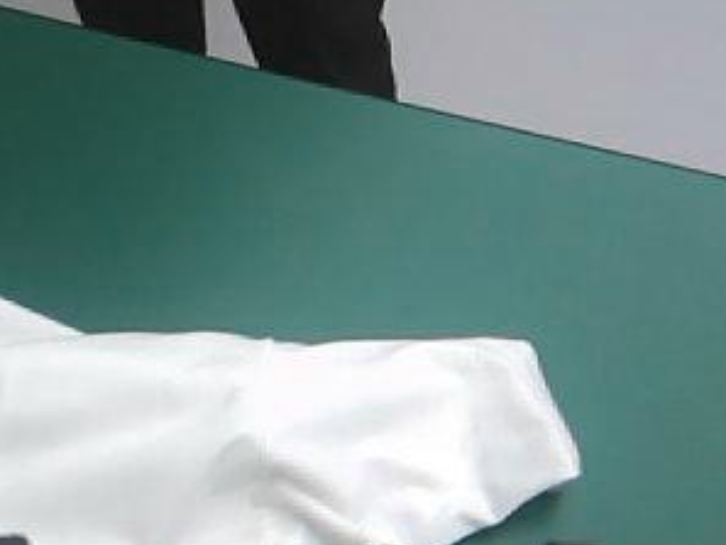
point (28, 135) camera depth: 64.3 centimeters
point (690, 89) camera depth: 183.0 centimeters
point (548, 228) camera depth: 65.0 centimeters
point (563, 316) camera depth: 61.7 centimeters
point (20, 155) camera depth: 63.5 centimeters
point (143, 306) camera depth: 58.9 centimeters
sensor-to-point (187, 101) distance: 67.2 centimeters
